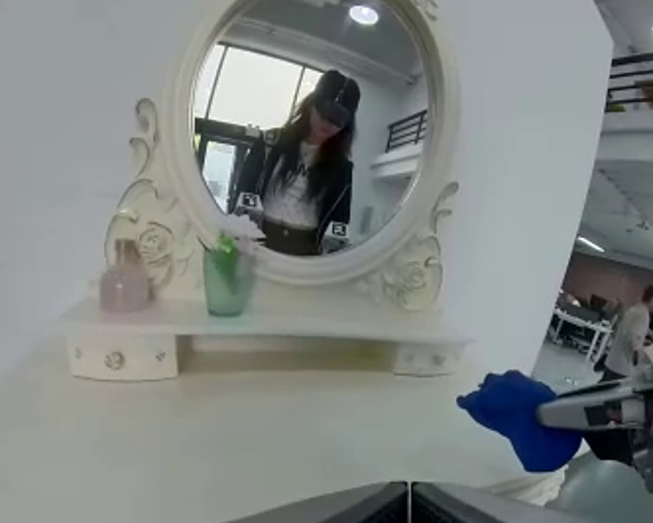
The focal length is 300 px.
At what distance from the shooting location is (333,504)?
2.90 inches

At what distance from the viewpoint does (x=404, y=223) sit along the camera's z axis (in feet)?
2.00

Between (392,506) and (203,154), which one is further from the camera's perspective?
(203,154)

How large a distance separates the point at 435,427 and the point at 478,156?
0.60m

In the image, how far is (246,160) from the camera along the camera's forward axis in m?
0.55

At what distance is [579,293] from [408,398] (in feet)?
18.67

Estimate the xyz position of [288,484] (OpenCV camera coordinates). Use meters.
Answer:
(-0.054, 0.227, 0.261)

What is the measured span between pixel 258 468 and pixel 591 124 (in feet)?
4.17

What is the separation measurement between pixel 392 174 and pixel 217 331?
1.490 feet

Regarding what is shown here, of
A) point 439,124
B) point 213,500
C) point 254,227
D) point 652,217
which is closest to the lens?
point 213,500

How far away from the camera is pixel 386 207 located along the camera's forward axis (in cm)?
63.6

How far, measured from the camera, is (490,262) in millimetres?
700

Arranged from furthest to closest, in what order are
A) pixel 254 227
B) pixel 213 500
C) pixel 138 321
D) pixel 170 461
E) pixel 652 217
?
pixel 652 217 → pixel 254 227 → pixel 138 321 → pixel 170 461 → pixel 213 500

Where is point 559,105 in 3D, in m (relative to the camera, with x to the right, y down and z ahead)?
(0.632, -0.509, 0.682)

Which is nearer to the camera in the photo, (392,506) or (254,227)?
(392,506)

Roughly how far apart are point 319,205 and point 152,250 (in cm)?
30.3

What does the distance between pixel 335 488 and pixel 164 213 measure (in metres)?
0.48

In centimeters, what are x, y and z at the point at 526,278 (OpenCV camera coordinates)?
(58.9, 2.7, 75.7)

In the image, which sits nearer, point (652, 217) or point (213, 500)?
point (213, 500)

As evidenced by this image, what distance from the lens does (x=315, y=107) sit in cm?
56.7

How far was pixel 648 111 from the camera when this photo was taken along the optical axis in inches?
64.49

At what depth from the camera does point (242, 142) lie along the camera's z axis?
21.42 inches

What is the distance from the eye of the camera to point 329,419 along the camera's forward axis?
38.5cm
